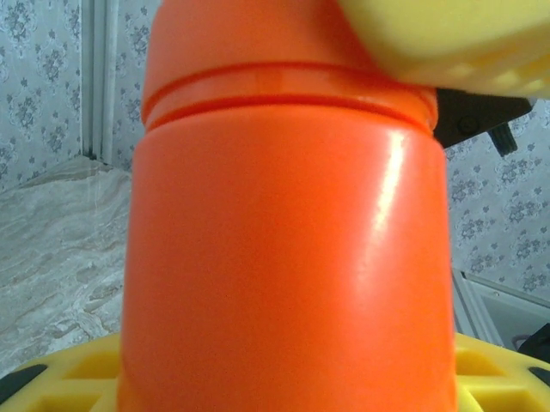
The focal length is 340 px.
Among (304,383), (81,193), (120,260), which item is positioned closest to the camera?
(304,383)

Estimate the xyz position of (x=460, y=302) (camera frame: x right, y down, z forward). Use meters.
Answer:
(0.328, 0.174, 0.606)

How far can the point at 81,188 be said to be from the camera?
0.560 meters

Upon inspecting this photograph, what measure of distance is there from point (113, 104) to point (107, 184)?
17.8 centimetres

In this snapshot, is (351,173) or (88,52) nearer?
(351,173)

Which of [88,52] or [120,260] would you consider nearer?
[120,260]

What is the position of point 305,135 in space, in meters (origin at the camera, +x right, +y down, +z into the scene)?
(0.004, -0.010, 0.048)

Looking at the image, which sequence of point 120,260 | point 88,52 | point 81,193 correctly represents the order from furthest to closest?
point 88,52, point 81,193, point 120,260

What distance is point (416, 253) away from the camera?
0.173 feet

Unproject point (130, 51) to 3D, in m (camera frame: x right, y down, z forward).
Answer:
(-0.269, -0.281, 0.604)

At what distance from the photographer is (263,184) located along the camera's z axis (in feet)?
0.157

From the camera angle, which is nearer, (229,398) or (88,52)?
(229,398)

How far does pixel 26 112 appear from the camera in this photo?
513mm

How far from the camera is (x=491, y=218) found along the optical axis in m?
0.632

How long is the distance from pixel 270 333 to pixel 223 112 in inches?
1.30

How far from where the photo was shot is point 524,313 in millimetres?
641

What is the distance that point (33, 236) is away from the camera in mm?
446

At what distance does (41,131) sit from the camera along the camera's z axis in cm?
55.8

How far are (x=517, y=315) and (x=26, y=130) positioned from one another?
91.5 centimetres

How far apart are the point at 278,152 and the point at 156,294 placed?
1.15 inches

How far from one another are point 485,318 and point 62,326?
646 millimetres

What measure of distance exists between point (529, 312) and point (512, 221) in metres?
0.184

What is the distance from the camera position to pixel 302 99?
0.051 meters
